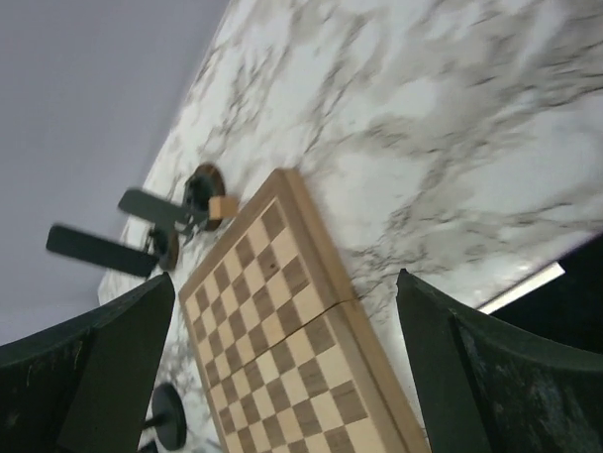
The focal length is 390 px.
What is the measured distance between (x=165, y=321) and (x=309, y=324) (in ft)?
0.729

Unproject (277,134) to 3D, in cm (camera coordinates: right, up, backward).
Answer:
(-2.5, 9.8, -41.4)

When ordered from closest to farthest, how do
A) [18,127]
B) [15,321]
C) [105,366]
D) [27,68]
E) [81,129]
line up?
[105,366] < [27,68] < [18,127] < [81,129] < [15,321]

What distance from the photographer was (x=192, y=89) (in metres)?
0.560

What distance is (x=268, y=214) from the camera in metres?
0.389

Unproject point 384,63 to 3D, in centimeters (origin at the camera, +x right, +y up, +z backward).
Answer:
(6.6, 12.9, -30.9)

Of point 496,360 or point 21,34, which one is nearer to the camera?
point 496,360

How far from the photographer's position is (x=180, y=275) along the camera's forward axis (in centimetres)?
60.6

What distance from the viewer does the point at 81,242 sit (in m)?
0.537

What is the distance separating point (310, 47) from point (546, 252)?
10.73 inches

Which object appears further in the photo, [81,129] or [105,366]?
[81,129]

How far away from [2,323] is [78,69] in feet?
2.367

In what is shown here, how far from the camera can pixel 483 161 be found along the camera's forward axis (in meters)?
0.253

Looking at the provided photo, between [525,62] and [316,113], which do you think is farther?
[316,113]

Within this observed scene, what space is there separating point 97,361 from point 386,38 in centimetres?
30.3

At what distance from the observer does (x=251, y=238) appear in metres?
0.413

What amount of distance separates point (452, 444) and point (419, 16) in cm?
28.6

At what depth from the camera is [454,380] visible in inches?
3.62

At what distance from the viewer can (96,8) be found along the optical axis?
0.433 meters

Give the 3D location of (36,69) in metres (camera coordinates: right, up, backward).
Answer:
(-0.322, 0.190, -0.466)

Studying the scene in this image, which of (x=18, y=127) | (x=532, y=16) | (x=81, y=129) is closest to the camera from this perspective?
(x=532, y=16)

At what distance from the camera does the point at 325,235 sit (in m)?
0.355

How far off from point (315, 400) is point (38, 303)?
0.896 metres
